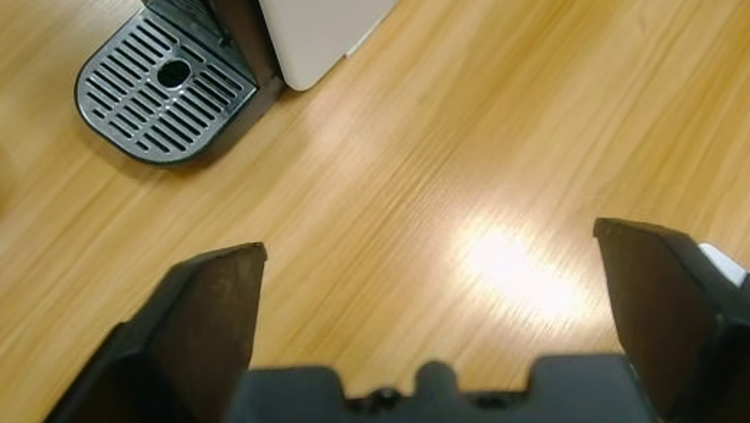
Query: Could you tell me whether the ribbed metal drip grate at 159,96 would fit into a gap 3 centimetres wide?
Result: no
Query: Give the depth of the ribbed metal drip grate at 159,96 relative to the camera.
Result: 241 millimetres
